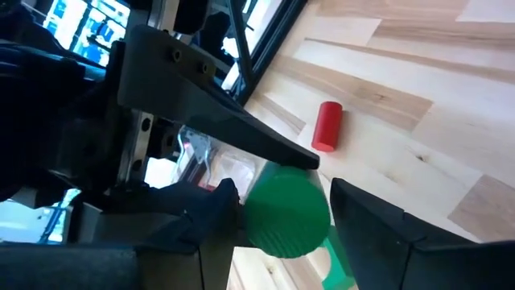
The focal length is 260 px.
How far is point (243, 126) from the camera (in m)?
0.100
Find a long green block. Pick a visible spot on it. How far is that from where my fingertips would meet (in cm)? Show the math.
Where the fingertips would meet: pixel (284, 193), depth ≈ 11.0 cm
Long green block: pixel (286, 213), depth ≈ 8.9 cm
Forward = object depth − fingertip depth = 8.9 − 11.0 = -2.1 cm
Right of the fingertips ≈ -0.1 cm
Down from the fingertips ≈ 0.3 cm
Straight-line distance = √(forward² + right² + down²) = √((-2.1)² + (-0.1)² + 0.3²) = 2.1 cm
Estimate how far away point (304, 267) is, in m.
0.310
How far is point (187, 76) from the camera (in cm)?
10.7
